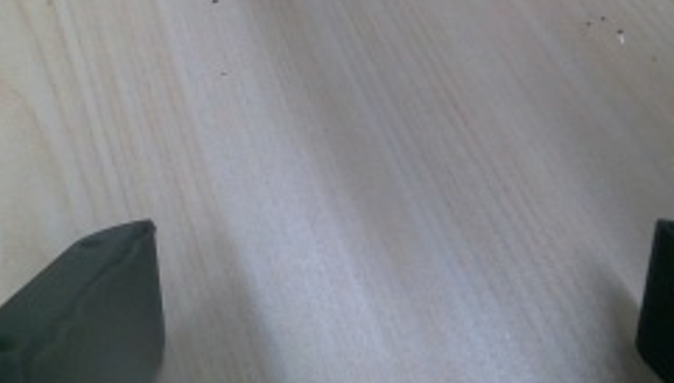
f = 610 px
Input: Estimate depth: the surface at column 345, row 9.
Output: Approx. 5.6 inches.
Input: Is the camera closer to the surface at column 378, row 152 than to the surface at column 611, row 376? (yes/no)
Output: No.
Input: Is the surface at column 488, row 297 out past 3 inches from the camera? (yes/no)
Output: Yes.
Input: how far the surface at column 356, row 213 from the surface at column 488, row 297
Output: Approx. 1.1 inches.
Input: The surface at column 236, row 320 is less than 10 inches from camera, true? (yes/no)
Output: Yes.
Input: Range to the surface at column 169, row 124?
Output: Approx. 5.0 inches.
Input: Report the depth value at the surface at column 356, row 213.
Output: Approx. 4.5 inches.
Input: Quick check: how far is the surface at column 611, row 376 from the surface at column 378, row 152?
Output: Approx. 2.3 inches.
